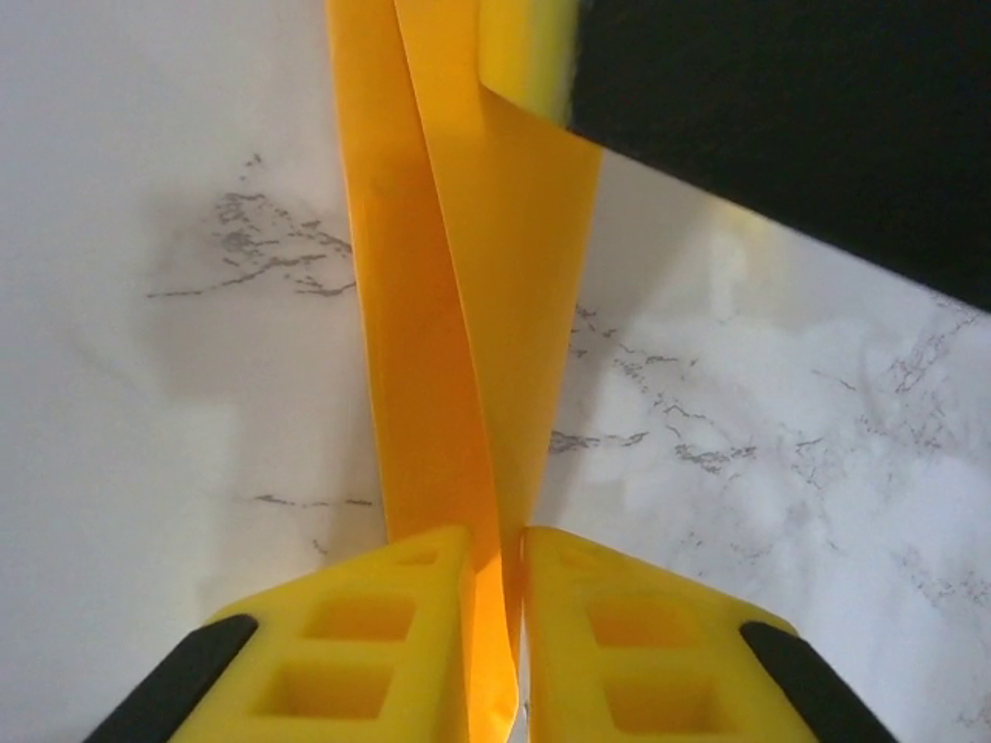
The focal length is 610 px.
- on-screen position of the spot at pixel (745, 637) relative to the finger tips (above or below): below
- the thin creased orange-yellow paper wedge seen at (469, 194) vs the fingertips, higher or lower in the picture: higher
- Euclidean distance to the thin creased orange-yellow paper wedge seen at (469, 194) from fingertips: 2.2 in
